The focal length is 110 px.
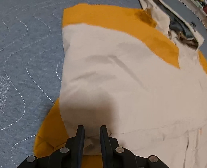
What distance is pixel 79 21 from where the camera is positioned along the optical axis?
0.165 m

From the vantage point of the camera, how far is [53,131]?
11.8cm

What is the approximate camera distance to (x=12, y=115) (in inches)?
4.73

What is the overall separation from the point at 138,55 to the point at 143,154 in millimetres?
159

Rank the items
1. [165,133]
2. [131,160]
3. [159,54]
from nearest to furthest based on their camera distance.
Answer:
[131,160] → [165,133] → [159,54]

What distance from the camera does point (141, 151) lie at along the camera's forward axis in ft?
0.454

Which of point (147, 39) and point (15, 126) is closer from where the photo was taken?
point (15, 126)

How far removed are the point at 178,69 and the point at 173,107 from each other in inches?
3.78

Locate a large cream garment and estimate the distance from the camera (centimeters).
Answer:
(129,84), 16.0 centimeters

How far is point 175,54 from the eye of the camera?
224mm

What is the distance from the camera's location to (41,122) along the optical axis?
13.3cm

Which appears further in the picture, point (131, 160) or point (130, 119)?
point (130, 119)

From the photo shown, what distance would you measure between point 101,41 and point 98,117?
0.107 metres

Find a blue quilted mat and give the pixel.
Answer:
[1, 48]

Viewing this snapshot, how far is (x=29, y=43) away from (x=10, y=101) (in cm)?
11.3

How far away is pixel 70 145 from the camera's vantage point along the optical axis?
79 mm

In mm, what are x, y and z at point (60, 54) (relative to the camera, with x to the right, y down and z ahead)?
(-72, -52, 175)

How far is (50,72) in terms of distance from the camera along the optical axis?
0.531ft

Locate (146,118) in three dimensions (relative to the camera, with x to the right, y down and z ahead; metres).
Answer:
(0.067, 0.051, 0.155)
